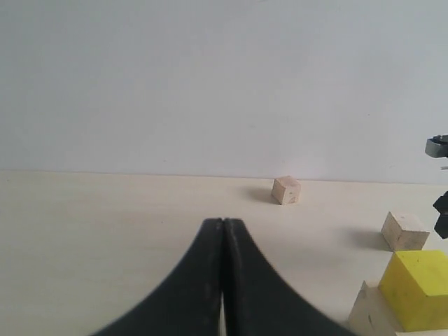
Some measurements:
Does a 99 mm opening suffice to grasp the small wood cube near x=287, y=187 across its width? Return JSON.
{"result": true}
